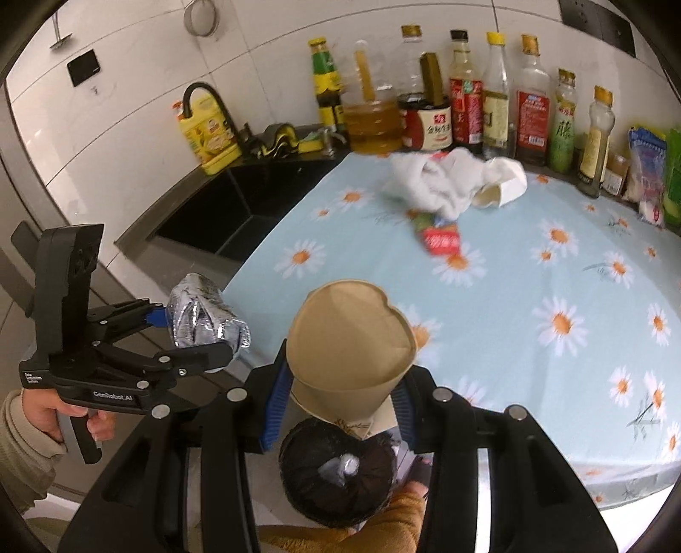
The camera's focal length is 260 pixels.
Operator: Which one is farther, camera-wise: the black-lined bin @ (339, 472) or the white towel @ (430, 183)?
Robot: The black-lined bin
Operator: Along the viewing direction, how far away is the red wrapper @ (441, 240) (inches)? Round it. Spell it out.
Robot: Ten inches
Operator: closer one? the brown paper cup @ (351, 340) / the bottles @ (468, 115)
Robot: The brown paper cup
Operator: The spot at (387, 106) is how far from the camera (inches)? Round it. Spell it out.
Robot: Sixteen inches
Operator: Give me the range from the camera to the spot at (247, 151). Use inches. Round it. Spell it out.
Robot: Twenty-five inches
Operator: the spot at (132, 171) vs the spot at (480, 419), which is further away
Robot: The spot at (132, 171)
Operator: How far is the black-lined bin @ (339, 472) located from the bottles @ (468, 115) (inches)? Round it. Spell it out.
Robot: Thirty-one inches
